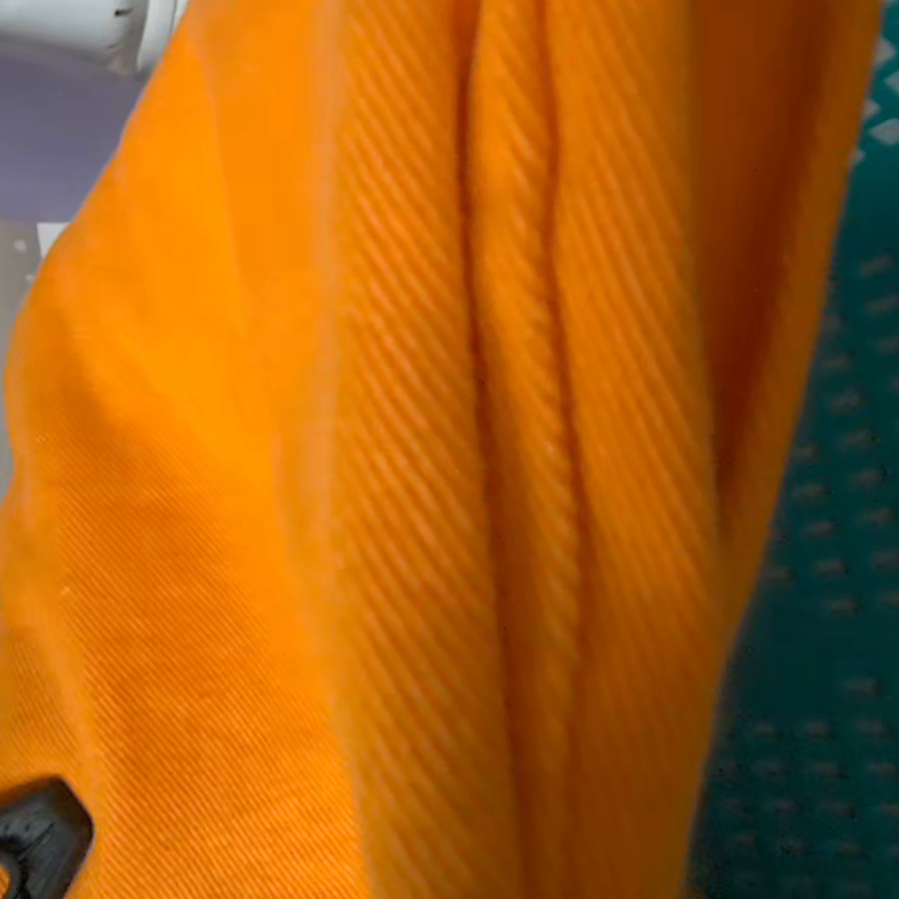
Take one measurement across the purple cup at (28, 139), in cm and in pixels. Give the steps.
Actual span ≈ 7.9 cm
Endpoints: (10, 218), (50, 48)
Apparent span = √((50 - 10)² + (218 - 48)²) = 175 px
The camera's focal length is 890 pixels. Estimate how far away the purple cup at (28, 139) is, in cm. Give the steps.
Distance from the camera = focal length × actual span / apparent span = 890 × 7.9 / 175 = 40.2 cm
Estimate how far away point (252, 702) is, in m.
0.171
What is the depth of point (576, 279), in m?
0.064
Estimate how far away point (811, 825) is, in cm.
23.1
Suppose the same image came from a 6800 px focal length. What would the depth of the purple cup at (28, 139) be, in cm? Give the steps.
Distance from the camera = focal length × actual span / apparent span = 6800 × 7.9 / 175 = 307.0 cm
